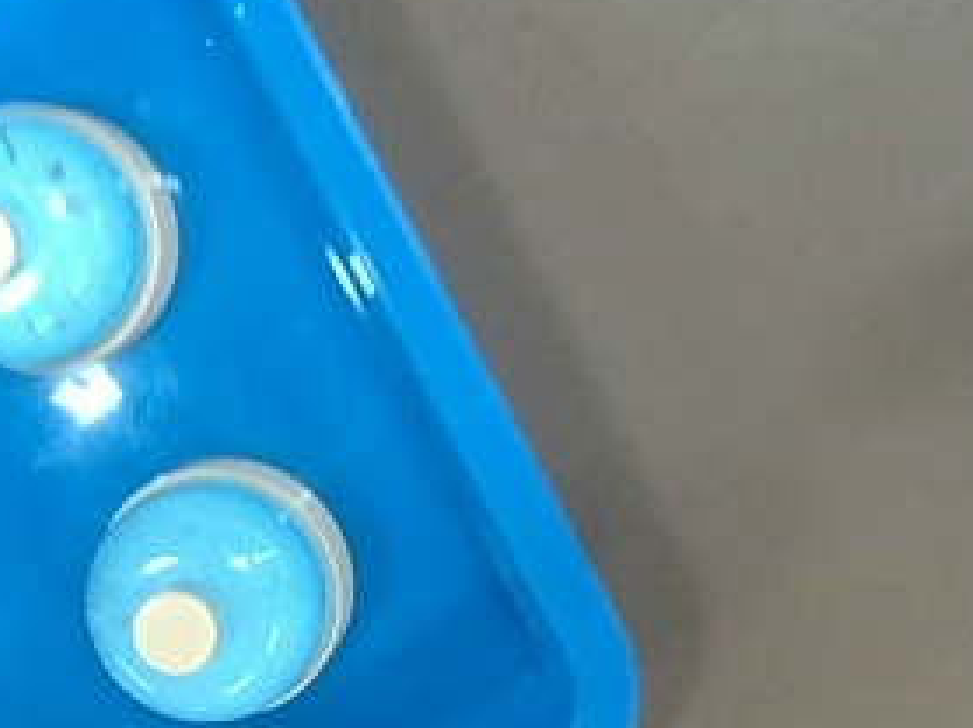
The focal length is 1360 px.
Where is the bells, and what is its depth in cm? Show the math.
Location: (215, 593)
Opposite edges: (98, 652), (335, 533)
Span in pixels = √((335 − 98)² + (652 − 533)²) = 265 px
Physical span ≈ 6.2 cm
Depth = focal length × physical span ÷ span in pixels = 1360 × 6.2 ÷ 265 = 31.8 cm
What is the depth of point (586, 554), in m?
0.344
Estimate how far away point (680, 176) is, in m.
0.327
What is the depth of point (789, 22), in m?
0.319
